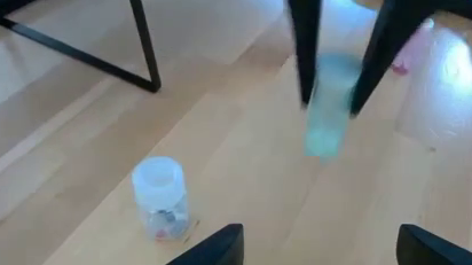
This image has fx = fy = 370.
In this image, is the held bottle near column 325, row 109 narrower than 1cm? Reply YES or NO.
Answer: NO.
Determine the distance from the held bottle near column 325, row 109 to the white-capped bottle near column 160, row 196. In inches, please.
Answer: 4.6
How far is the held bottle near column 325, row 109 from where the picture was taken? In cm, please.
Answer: 20.6
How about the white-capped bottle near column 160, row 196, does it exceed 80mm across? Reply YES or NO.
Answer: NO.
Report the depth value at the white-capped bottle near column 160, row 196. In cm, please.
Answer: 23.5
